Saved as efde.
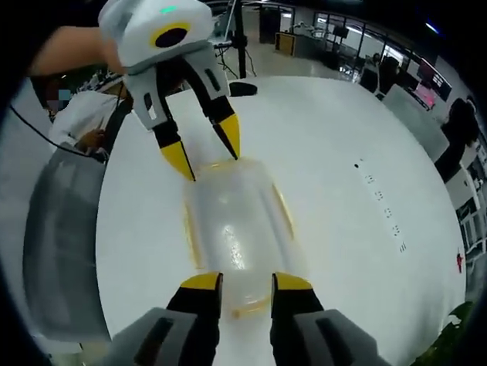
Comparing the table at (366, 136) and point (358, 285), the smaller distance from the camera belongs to point (358, 285).
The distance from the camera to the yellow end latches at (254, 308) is 17.3 centimetres.
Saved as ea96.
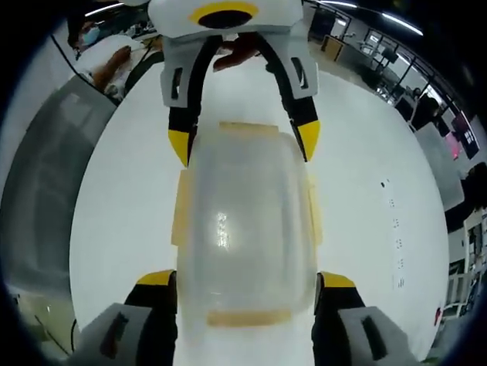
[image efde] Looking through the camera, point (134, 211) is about 25.6 centimetres away.
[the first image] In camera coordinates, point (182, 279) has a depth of 19.5 centimetres.
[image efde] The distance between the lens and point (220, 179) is 28.8 centimetres.
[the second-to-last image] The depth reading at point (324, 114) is 40.5 centimetres.
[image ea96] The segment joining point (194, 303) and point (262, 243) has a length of 8.7 centimetres.
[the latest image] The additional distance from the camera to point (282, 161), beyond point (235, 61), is 6.9 centimetres.
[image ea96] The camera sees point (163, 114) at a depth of 26.9 centimetres.
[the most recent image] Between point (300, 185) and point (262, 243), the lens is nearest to point (262, 243).
